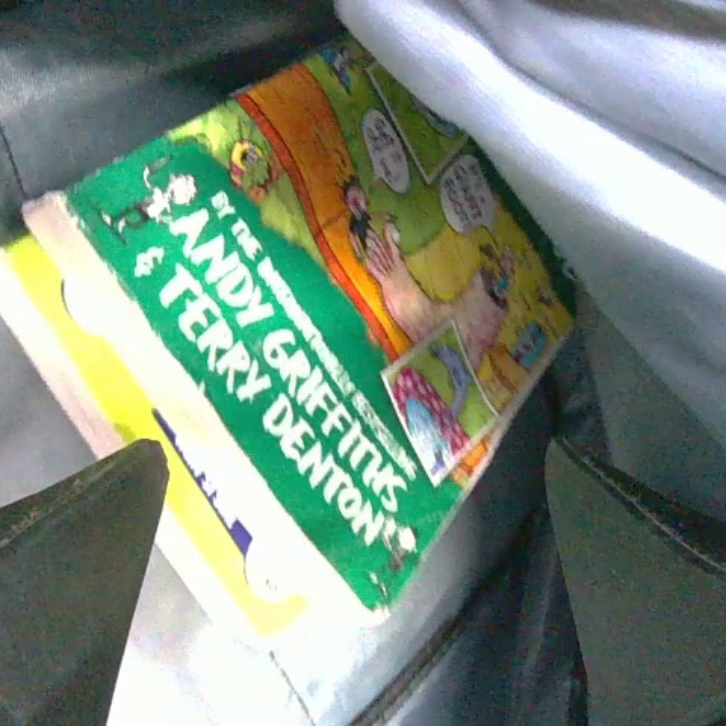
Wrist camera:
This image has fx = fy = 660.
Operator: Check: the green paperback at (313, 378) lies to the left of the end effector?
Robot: yep
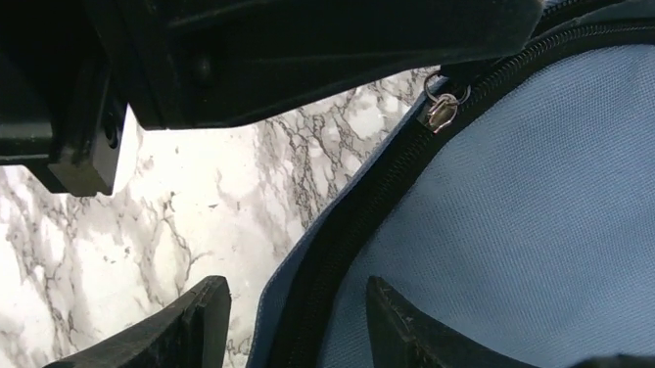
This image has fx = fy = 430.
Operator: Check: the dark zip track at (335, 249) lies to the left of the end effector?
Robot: nope
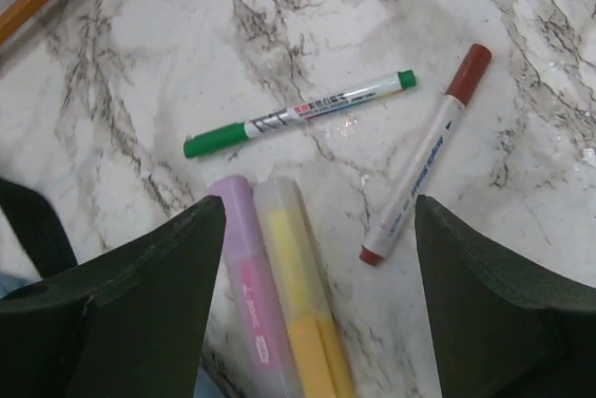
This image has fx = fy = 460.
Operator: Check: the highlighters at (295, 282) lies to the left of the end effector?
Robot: yep
